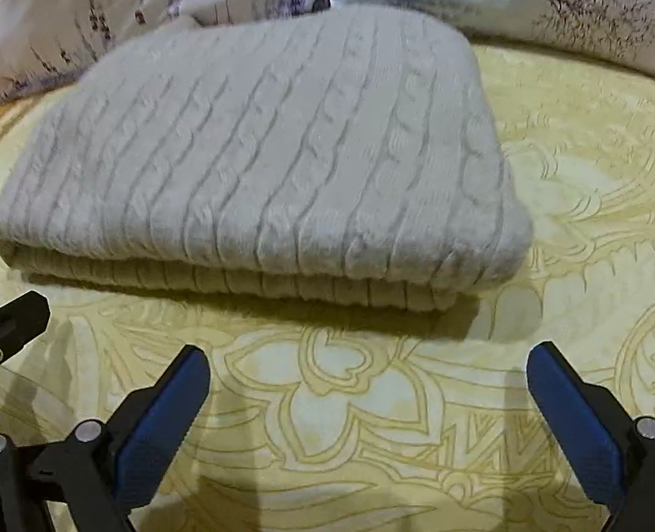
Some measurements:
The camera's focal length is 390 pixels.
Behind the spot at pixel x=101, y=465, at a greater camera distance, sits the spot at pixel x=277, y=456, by 0.046 metres.
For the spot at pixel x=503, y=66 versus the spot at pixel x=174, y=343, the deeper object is the spot at pixel x=503, y=66.
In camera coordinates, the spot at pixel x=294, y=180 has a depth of 0.121 metres.
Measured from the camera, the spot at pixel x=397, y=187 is 0.114 metres away.
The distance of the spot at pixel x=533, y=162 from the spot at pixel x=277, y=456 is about 0.179 metres.
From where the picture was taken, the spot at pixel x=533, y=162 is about 0.175 metres away.
